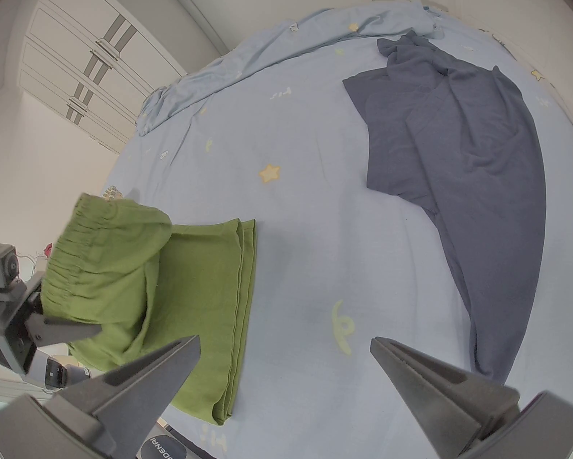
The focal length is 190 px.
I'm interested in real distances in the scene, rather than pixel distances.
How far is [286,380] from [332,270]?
0.129m

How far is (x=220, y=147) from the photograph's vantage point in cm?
37.8

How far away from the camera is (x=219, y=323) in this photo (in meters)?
0.209

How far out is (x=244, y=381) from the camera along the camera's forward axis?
174 millimetres

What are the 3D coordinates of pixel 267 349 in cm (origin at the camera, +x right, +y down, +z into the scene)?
(-2.1, 13.2, 18.1)

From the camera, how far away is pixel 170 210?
0.363m

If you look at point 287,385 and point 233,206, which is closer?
point 287,385

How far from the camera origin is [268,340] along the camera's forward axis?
0.608ft

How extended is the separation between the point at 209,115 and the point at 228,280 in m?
0.504

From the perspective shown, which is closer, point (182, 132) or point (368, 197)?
point (368, 197)

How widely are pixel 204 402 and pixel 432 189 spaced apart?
0.358m

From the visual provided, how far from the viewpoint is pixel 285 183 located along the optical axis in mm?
266

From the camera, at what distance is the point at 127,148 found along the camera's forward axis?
927 mm

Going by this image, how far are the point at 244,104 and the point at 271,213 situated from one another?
354 millimetres

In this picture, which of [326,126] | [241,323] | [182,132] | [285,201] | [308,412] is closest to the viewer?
[308,412]

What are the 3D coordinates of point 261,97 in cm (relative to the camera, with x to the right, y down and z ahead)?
(-5.8, -32.4, 40.9)

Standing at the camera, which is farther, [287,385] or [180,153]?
[180,153]

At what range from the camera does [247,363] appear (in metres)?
0.181

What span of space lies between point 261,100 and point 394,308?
0.483m

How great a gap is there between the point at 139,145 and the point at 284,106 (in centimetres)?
84.7

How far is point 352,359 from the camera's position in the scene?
5.82 inches

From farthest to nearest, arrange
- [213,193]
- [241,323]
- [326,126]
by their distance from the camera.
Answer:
1. [213,193]
2. [326,126]
3. [241,323]

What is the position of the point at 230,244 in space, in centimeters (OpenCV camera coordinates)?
(-7.5, 2.0, 24.4)
